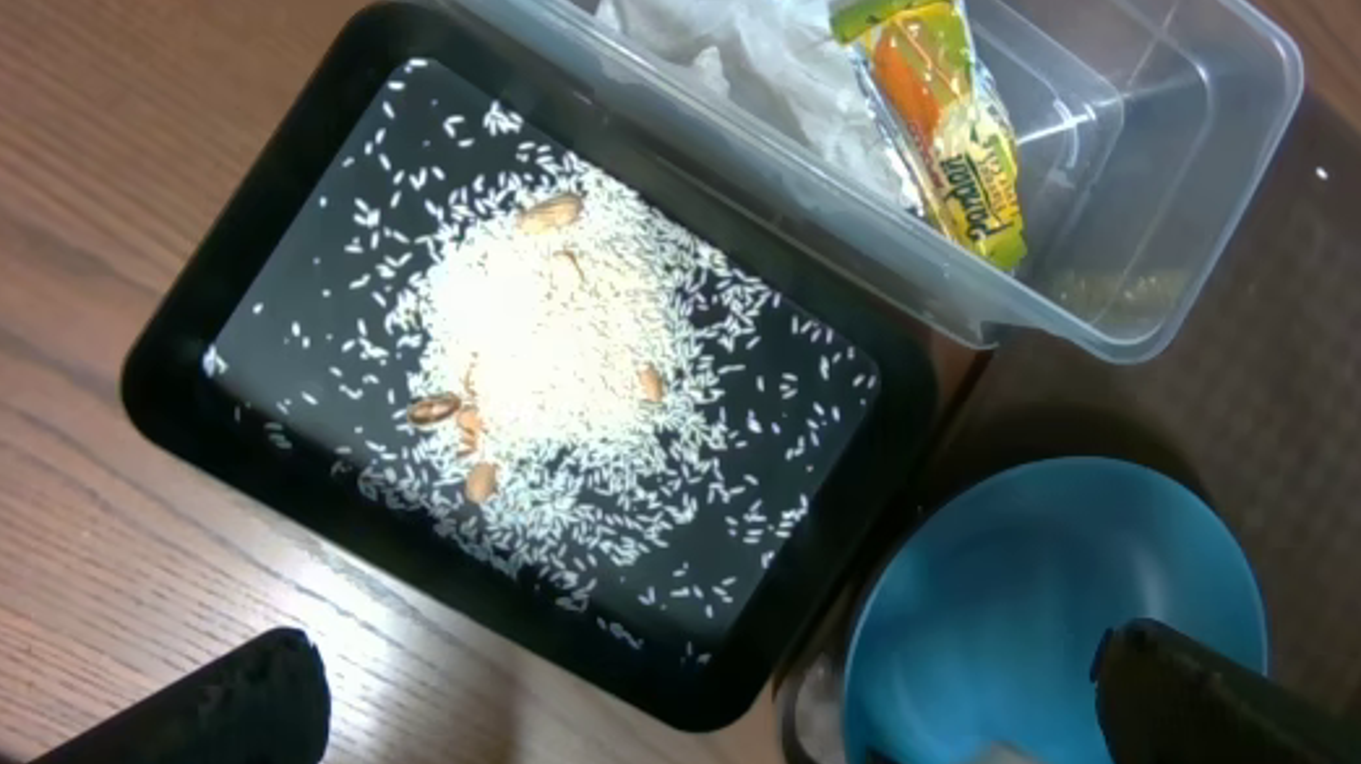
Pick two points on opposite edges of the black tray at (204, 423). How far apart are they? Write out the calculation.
Physical size ≈ 29.5 cm
Edges: (241, 187), (852, 557)
Size in pixels = √((852 − 241)² + (557 − 187)²) = 714 px
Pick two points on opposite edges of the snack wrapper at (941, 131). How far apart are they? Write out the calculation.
Physical size ≈ 4.8 cm
Edges: (895, 148), (1003, 109)
Size in pixels = √((1003 − 895)² + (148 − 109)²) = 115 px
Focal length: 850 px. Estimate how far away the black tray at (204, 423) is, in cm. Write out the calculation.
Depth = focal length × physical size / size in pixels = 850 × 29.5 / 714 = 35.1 cm
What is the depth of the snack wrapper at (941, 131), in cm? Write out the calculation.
Depth = focal length × physical size / size in pixels = 850 × 4.8 / 115 = 35.5 cm
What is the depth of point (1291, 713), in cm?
7.0
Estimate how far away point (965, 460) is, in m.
0.397
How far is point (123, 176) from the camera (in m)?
0.326
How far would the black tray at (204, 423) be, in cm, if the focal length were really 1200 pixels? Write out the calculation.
Depth = focal length × physical size / size in pixels = 1200 × 29.5 / 714 = 49.6 cm
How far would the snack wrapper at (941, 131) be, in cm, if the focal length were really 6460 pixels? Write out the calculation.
Depth = focal length × physical size / size in pixels = 6460 × 4.8 / 115 = 269.6 cm
